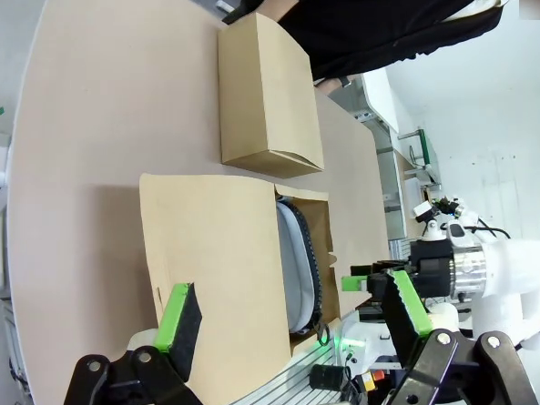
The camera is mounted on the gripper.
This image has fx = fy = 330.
- Is it the point at 121,265 or the point at 22,48 that's farther from the camera? Use a full sentence.
- When the point at 121,265 and the point at 22,48 are compared by camera distance, the farther is the point at 22,48.
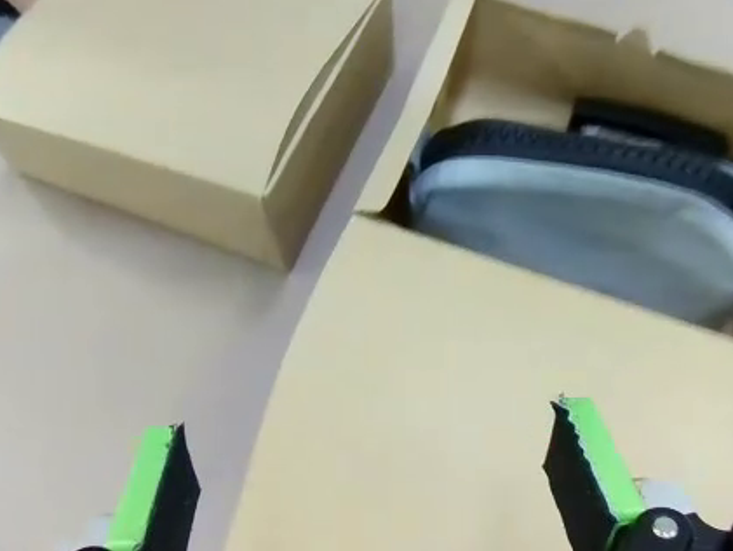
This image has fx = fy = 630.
- Is it the point at 392,508 or the point at 103,124 that's farther from the camera? Use a full sentence.
- When the point at 392,508 and the point at 103,124 are compared by camera distance, the farther is the point at 103,124.
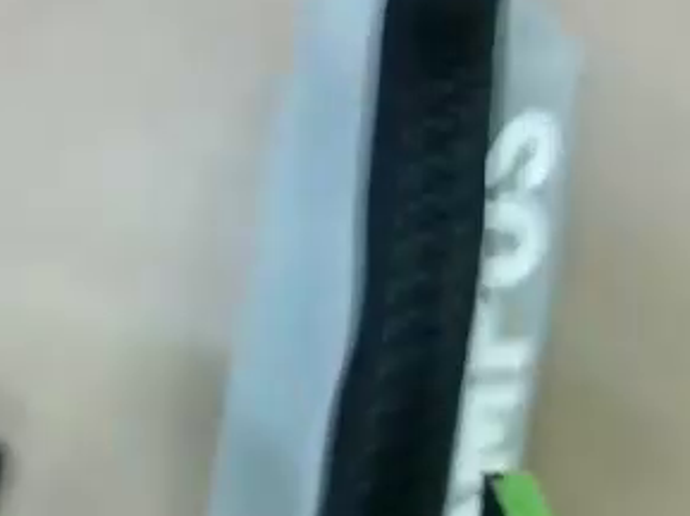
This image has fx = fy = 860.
- Is it the point at 543,108 or the point at 15,220 that's farther from the camera? Use a full sentence.
- When the point at 543,108 and the point at 15,220 are compared by camera distance, the farther is the point at 15,220.
